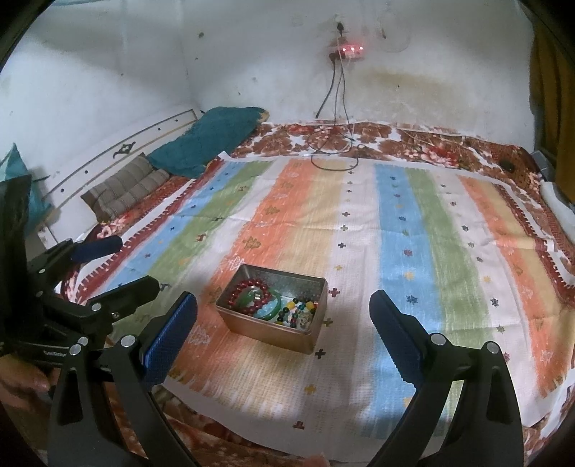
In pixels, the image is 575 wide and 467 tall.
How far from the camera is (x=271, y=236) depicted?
1.603 ft

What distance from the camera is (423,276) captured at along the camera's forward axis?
0.347 meters

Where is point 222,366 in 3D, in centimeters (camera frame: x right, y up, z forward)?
(-9.0, -18.6, 26.4)

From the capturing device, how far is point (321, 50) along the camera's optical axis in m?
0.784

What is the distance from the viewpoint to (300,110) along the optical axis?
1.038 meters

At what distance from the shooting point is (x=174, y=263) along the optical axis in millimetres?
449

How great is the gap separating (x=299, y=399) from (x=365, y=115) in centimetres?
114.0

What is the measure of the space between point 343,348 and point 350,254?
193mm

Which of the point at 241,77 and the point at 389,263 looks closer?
the point at 389,263

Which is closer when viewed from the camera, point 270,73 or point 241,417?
point 241,417

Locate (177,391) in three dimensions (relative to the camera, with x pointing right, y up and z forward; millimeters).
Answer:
(-154, -219, 225)

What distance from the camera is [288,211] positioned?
21.96 inches

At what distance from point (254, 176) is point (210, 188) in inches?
6.44

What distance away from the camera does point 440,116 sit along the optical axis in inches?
30.59

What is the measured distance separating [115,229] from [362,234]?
2.452 ft

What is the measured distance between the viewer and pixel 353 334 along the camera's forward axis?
28.8 centimetres

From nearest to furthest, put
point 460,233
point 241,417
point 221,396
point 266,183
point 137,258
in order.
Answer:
1. point 241,417
2. point 221,396
3. point 460,233
4. point 137,258
5. point 266,183
